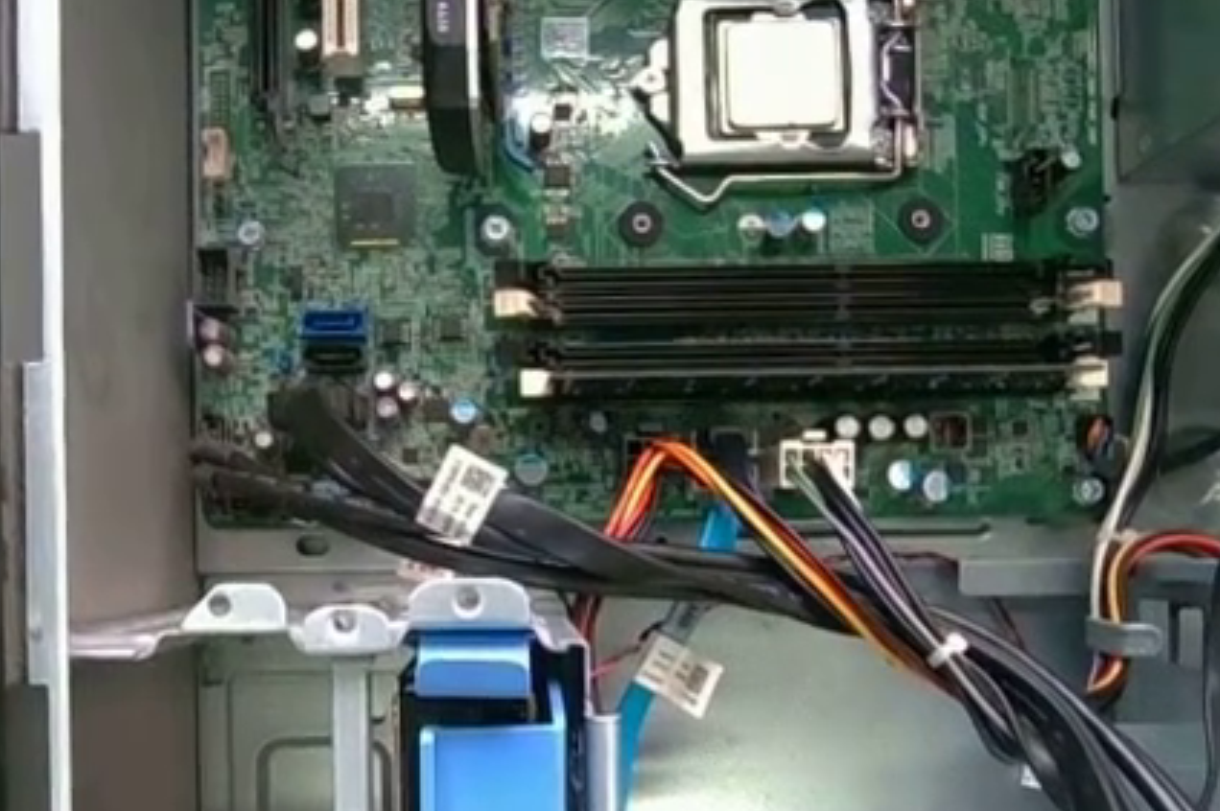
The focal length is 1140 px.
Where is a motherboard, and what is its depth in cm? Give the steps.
Position in the image: (608, 148)
Edge pixels: (199, 182), (1103, 182)
Span in the image = 1103 - 199 = 904 px
Actual span ≈ 24.3 cm
Distance from the camera = focal length * actual span / span in the image = 1140 * 24.3 / 904 = 30.6 cm
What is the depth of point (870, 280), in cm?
29.7
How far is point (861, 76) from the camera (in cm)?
30.1
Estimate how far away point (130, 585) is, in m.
0.245
